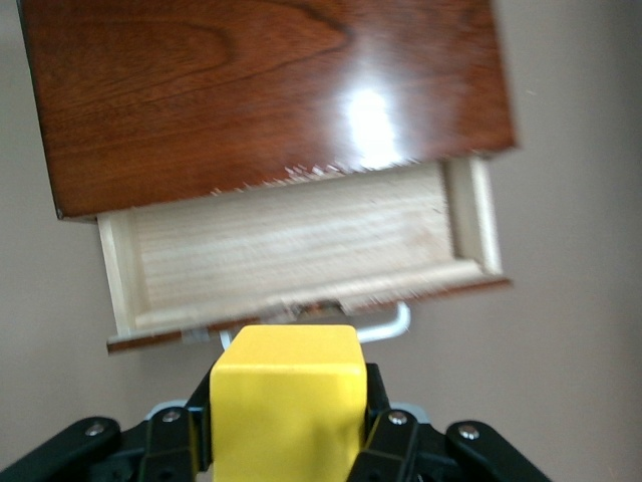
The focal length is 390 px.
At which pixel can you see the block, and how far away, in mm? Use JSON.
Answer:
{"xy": [290, 402], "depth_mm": 128}

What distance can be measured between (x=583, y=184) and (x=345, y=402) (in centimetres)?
54.1

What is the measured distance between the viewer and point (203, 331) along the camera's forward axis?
0.28 m

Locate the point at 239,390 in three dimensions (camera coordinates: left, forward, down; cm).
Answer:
(2.8, 12.7, 4.9)

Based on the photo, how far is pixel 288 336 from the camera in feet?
0.53

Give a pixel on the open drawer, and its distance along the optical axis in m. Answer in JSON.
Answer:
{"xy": [300, 252], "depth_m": 0.382}

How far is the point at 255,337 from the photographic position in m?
0.16

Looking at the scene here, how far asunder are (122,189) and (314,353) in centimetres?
21.9

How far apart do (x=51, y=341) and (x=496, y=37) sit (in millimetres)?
576

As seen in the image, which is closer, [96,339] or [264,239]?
[264,239]

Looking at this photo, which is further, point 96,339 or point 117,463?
point 96,339

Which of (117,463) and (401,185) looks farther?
(401,185)

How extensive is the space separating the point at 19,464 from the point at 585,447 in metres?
0.64

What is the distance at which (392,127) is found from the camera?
297mm

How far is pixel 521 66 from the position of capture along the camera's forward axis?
0.52 meters

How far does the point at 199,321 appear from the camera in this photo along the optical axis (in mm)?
297

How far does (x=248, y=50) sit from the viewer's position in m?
0.29

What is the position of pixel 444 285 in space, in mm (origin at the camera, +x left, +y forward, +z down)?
(-98, 314, 35)

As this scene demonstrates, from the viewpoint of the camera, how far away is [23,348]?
1.551 feet
